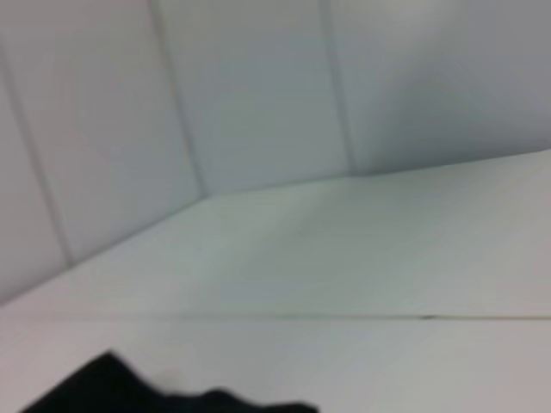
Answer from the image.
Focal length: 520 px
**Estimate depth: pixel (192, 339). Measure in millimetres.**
approximately 557 millimetres

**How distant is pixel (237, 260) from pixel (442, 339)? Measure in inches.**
approximately 16.5 inches

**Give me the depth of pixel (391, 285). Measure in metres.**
approximately 0.547 metres

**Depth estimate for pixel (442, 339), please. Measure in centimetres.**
approximately 41.8 centimetres

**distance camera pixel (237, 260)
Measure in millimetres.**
approximately 788 millimetres

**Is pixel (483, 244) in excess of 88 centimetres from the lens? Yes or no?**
no

